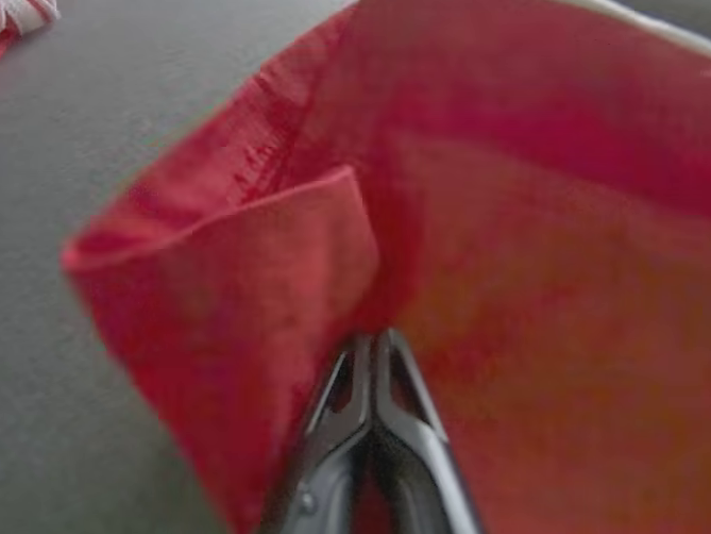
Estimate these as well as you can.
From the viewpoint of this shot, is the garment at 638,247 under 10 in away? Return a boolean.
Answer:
True
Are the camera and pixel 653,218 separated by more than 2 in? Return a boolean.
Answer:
True
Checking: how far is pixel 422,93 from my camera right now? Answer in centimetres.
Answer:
Looks like 12.7 cm.
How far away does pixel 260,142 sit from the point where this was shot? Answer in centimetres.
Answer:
Close to 12.6 cm.
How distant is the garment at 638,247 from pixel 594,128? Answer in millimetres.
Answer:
~29 mm
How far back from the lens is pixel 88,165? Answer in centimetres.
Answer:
20.2 cm, roughly.
